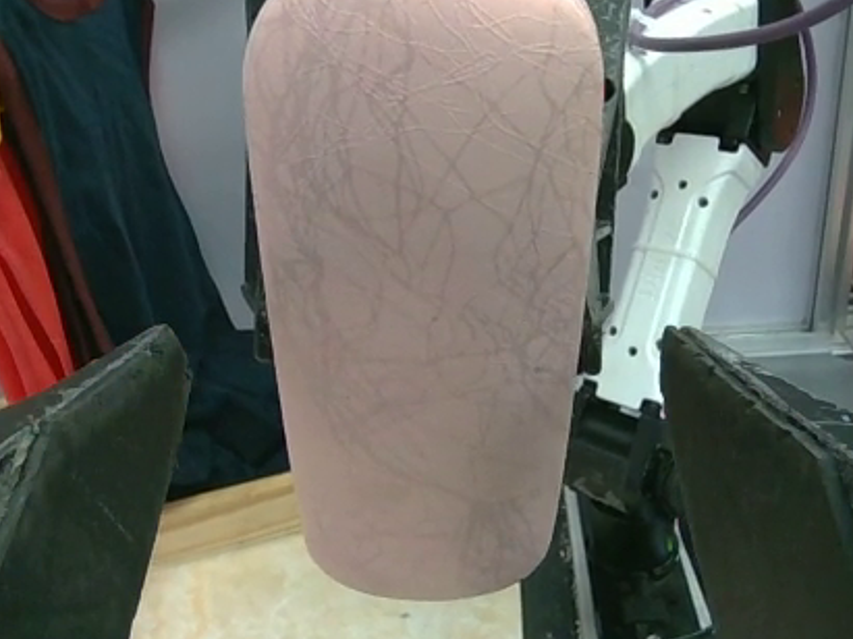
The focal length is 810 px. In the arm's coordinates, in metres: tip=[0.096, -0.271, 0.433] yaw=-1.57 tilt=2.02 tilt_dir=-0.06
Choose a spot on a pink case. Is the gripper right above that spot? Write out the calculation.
Pink case: at (428, 75)
Where the gripper would land: (422, 348)
Error right in the picture ~ 0.007 m
Error up in the picture ~ -0.006 m (measured parallel to the ground, though from here the point appears above the landing spot)
Picture right, in the arm's axes = (cos(yaw), sin(yaw)) = (cos(-1.57), sin(-1.57)) = (0.001, -1.000)
Picture up, in the arm's axes = (-sin(yaw), cos(yaw)) = (1.000, 0.001)
Move = error right * picture right + error up * picture up = 0.007 * (0.001, -1.000) + (-0.006) * (1.000, 0.001) = (-0.006, -0.007) m
Target = tip + move = (0.096, -0.271) + (-0.006, -0.007) = (0.090, -0.278) m
Length of the move = sqrt((-0.006)**2 + (-0.007)**2) = 0.009 m
Lined up (within 0.02 m)? 0.009 < 0.02, so yes
